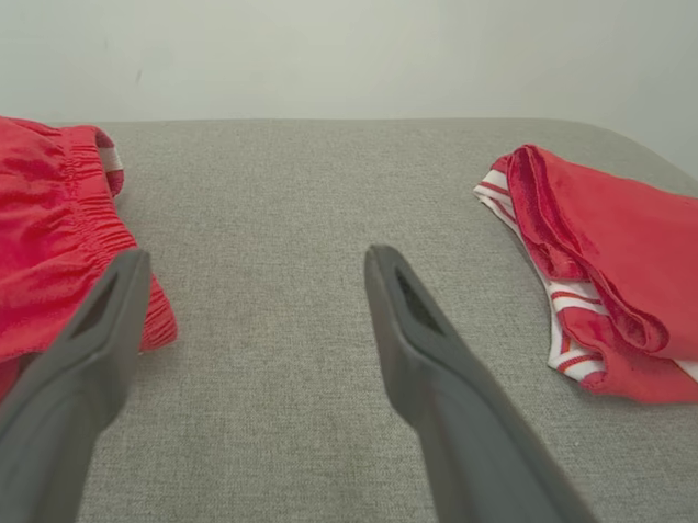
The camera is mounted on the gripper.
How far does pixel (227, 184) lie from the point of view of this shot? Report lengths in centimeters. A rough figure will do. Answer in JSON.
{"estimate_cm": 35}
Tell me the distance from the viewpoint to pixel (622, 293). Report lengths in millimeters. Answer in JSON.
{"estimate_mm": 254}
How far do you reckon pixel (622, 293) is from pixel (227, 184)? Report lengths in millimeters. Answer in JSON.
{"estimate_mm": 229}
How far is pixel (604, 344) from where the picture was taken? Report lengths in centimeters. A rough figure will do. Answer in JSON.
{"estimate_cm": 24}
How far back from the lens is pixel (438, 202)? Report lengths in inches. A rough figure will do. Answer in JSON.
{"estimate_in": 14}
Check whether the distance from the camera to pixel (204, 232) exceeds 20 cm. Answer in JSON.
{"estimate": true}
